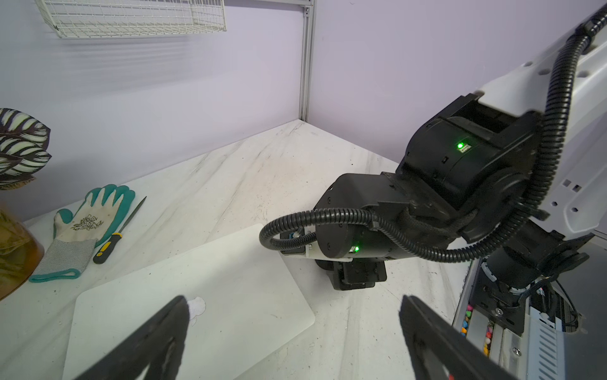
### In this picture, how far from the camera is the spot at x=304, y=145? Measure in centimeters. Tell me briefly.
Estimated at 75.0 centimetres.

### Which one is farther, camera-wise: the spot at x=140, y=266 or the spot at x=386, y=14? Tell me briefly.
The spot at x=386, y=14 is more distant.

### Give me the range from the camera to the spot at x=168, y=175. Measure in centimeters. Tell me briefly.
Looks like 57.9 centimetres.

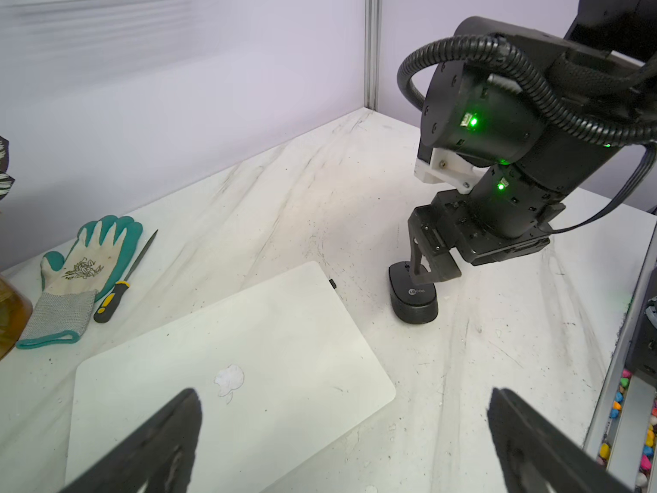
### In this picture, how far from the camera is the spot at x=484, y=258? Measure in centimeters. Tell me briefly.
Estimated at 23.7 centimetres.

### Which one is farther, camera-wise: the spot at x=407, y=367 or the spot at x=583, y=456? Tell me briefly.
The spot at x=407, y=367 is more distant.

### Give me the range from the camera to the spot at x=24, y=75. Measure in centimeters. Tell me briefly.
Looks like 43.3 centimetres.

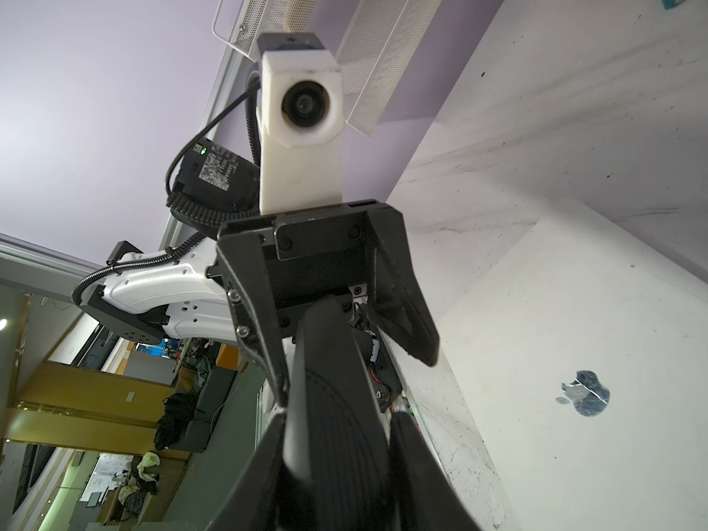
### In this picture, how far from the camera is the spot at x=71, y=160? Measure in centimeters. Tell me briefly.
Estimated at 52.8 centimetres.

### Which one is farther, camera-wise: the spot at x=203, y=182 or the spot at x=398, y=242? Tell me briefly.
The spot at x=203, y=182 is more distant.

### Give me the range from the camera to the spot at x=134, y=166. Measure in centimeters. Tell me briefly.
Looks like 55.7 centimetres.

